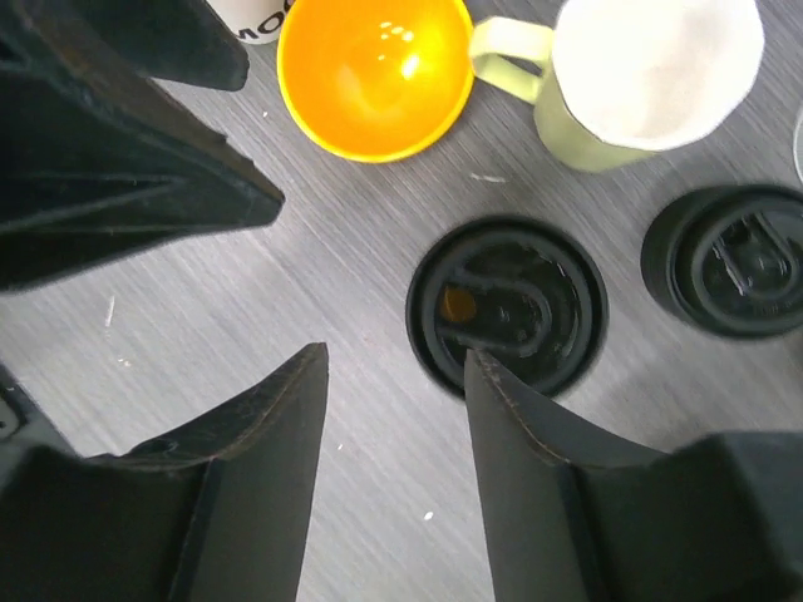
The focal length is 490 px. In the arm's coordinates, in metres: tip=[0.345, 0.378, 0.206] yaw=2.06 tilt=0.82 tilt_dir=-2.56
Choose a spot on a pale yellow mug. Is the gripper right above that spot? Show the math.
Pale yellow mug: at (617, 97)
Where the gripper would land: (413, 331)
Gap right in the picture ~ 0.087 m
Gap up in the picture ~ 0.101 m
Picture right, in the arm's axes = (cos(yaw), sin(yaw)) = (cos(2.06), sin(2.06)) = (-0.470, 0.883)
Picture up, in the arm's axes = (-sin(yaw), cos(yaw)) = (-0.883, -0.470)
Move = gap right * picture right + gap up * picture up = 0.087 * (-0.470, 0.883) + 0.101 * (-0.883, -0.470) = (-0.130, 0.029) m
Goal = tip + move = (0.345, 0.378) + (-0.130, 0.029) = (0.215, 0.407) m
Distance to move = sqrt((-0.130)**2 + 0.029**2) = 0.133 m
Lined up (within 0.02 m)? 0.133 >= 0.02, so no
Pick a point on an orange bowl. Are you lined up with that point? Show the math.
Orange bowl: at (374, 72)
Where the gripper would land: (413, 331)
Gap right in the picture ~ -0.033 m
Gap up in the picture ~ 0.149 m
Picture right, in the arm's axes = (cos(yaw), sin(yaw)) = (cos(2.06), sin(2.06)) = (-0.470, 0.883)
Picture up, in the arm's axes = (-sin(yaw), cos(yaw)) = (-0.883, -0.470)
Move = gap right * picture right + gap up * picture up = -0.033 * (-0.470, 0.883) + 0.149 * (-0.883, -0.470) = (-0.116, -0.099) m
Goal = tip + move = (0.345, 0.378) + (-0.116, -0.099) = (0.229, 0.279) m
Distance to move = sqrt((-0.116)**2 + (-0.099)**2) = 0.153 m
Lined up (within 0.02 m)? 0.153 >= 0.02, so no
